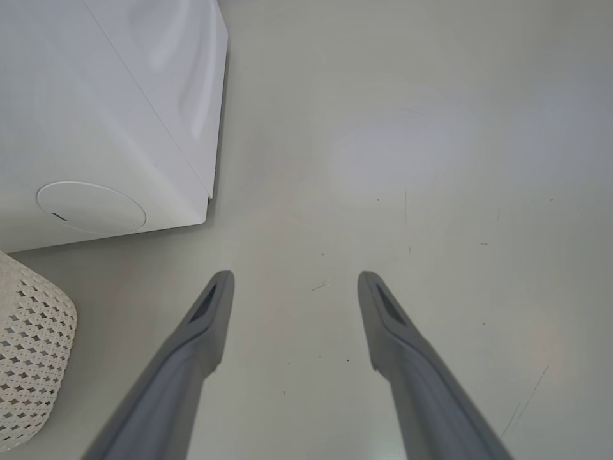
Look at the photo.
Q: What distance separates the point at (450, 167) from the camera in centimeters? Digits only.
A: 37.5
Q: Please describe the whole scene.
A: The view looks down at a smooth, pale grey floor with a few scuffs and small marks. A white appliance with a round cover near its base stands at the upper left, and part of a cream container with a pattern of small holes shows at the lower left. Two grey gripper fingers reach in from the bottom with nothing between them.
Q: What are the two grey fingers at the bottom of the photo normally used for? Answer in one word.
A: Gripping
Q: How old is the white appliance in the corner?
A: The photo doesn't show how old the white appliance is.
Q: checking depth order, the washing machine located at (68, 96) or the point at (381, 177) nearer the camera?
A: washing machine located at (68, 96)
